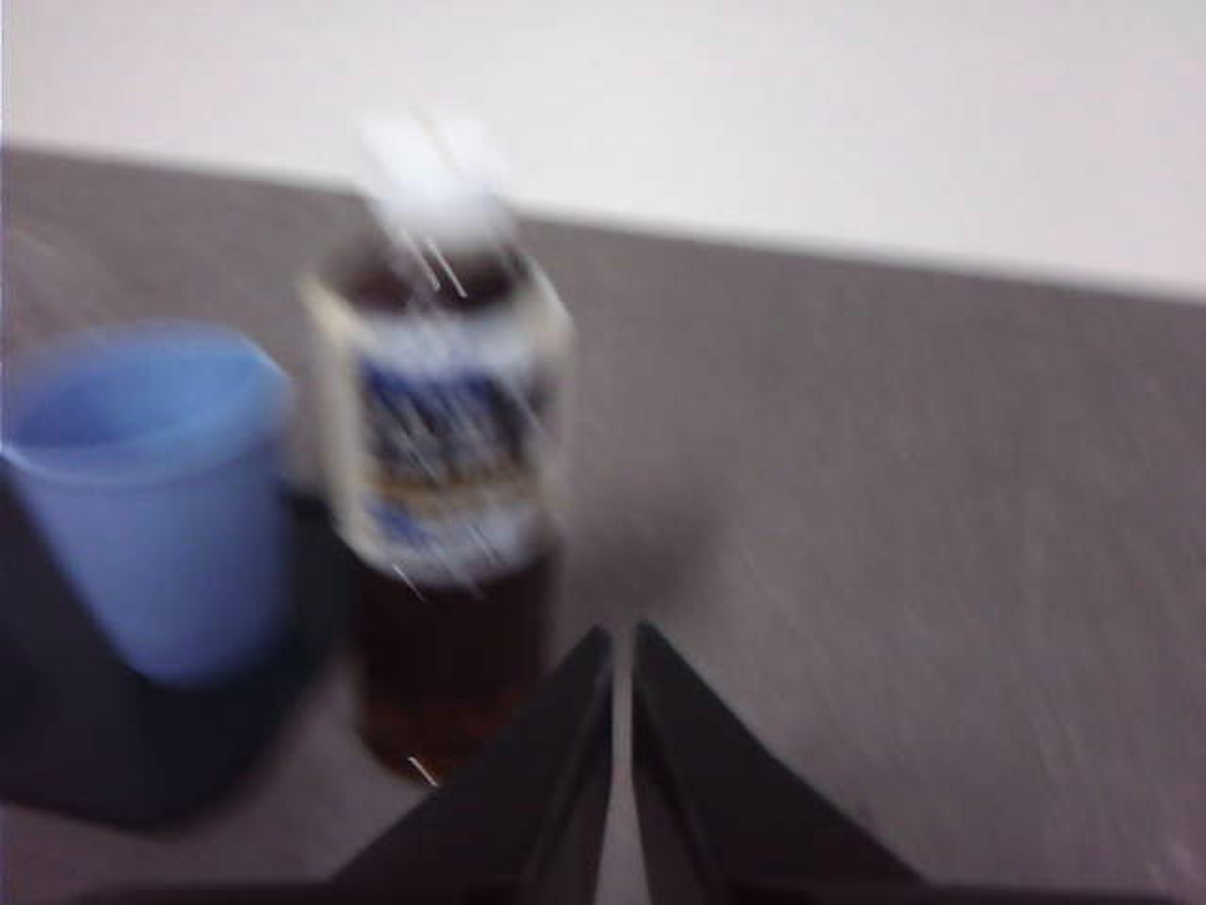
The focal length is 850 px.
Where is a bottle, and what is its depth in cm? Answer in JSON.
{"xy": [441, 325], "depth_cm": 18.7}
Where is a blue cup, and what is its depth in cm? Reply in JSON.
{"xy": [144, 425], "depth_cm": 30.7}
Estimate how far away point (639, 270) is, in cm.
64.0
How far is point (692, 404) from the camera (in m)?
0.489
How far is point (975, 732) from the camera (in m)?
0.317
